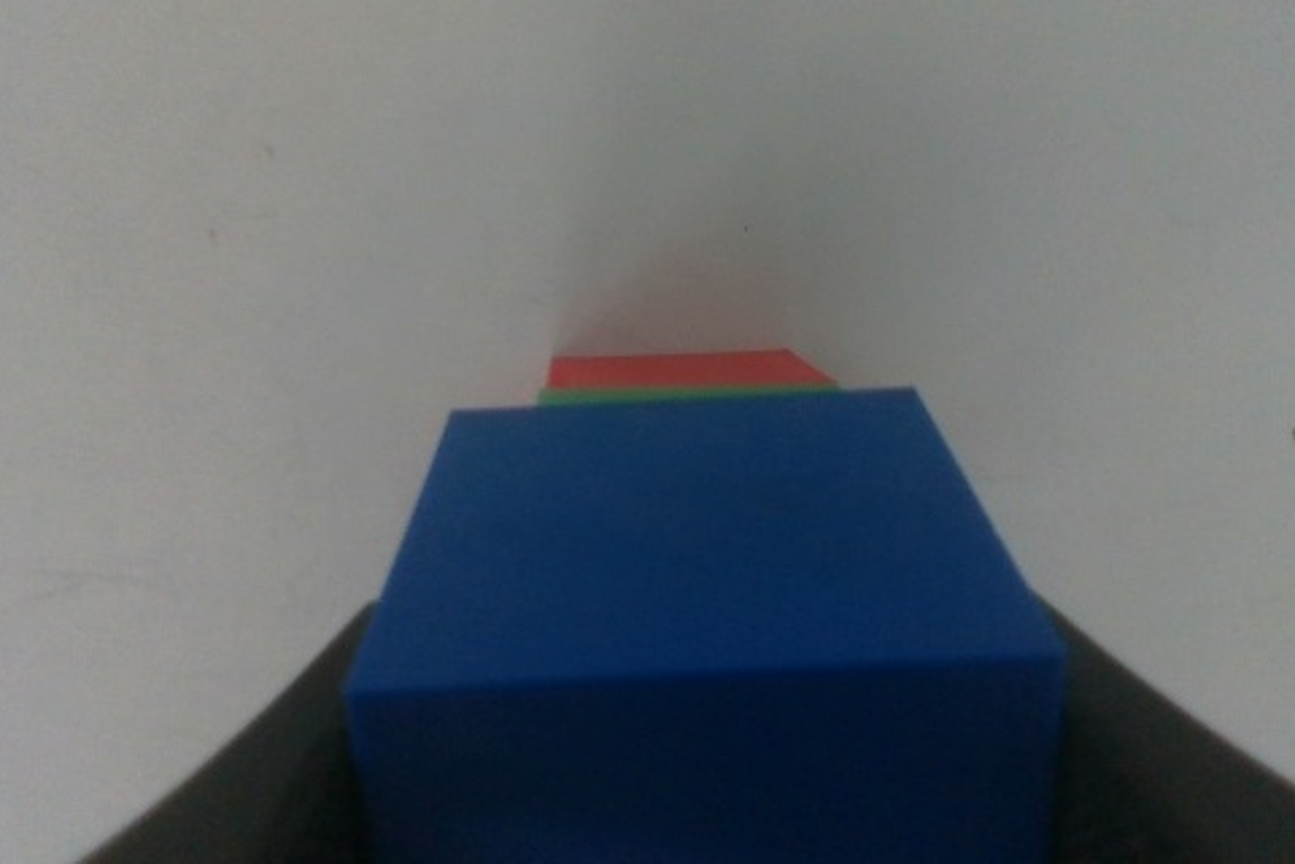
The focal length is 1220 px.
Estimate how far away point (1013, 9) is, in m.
0.246
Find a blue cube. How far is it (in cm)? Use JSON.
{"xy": [713, 652], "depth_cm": 9.6}
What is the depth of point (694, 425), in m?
0.138
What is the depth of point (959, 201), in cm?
25.0
